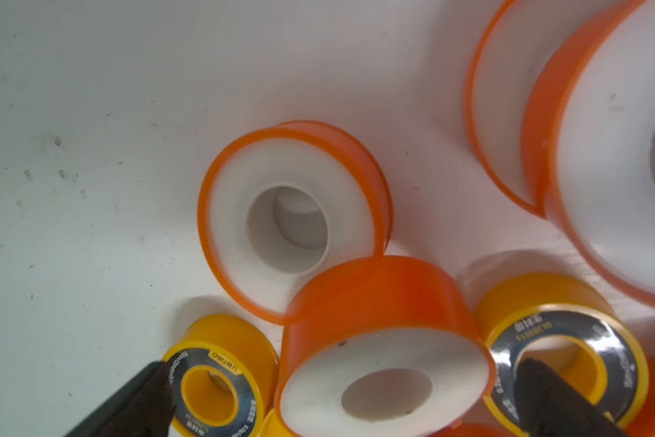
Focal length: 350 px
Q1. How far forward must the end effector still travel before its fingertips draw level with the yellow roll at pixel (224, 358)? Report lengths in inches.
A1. 1.5 inches

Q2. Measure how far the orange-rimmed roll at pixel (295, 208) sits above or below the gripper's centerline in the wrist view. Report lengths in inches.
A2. up 0.5 inches

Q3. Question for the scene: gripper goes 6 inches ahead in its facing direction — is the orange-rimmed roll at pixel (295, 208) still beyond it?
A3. no

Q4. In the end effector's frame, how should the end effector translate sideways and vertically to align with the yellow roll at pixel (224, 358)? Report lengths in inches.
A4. left 2.2 inches and down 1.6 inches

